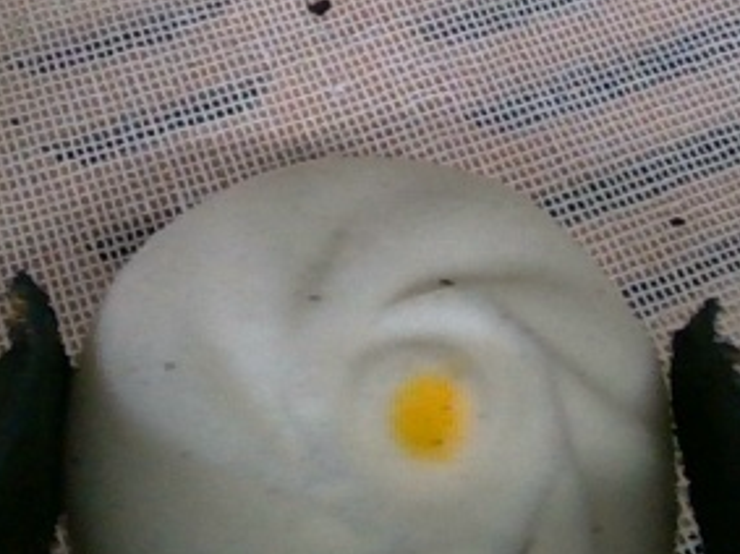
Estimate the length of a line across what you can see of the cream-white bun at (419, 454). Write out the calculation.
Real span ~ 5.1 cm
Edge pixels: (69, 454), (673, 454)
Apparent span = 673 - 69 = 604 px
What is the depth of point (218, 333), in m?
0.082
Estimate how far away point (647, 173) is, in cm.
13.0
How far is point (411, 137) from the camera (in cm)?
13.0
